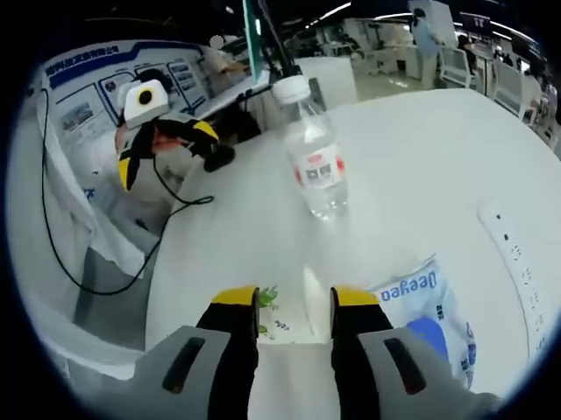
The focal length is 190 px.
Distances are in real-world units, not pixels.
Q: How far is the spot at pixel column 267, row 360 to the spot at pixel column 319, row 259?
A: 13.6 centimeters
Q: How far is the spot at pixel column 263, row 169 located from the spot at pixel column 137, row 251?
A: 35.2 centimeters
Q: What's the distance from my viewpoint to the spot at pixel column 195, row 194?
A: 42.4 centimeters
